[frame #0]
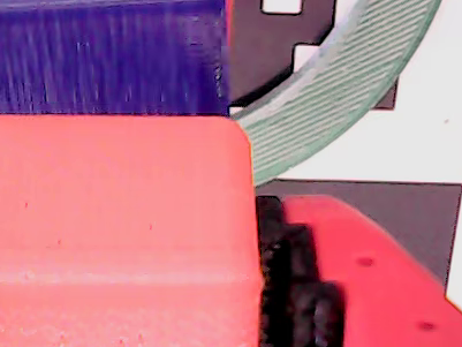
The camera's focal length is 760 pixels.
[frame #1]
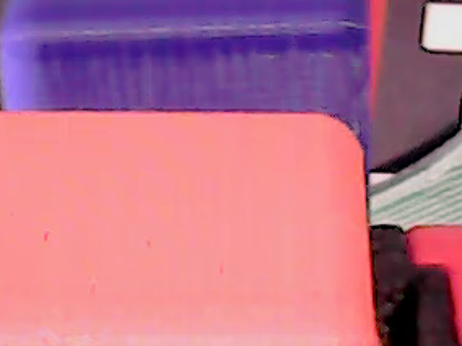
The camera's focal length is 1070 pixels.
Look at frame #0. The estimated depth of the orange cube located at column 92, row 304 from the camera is 9.7 cm.
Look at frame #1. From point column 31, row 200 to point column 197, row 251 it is 1.8 cm.
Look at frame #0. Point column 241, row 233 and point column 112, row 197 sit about 1.8 cm from each other.
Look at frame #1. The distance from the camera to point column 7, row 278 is 10.0 cm.
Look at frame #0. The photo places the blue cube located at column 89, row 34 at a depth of 11.9 cm.
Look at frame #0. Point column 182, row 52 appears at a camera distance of 12.0 cm.
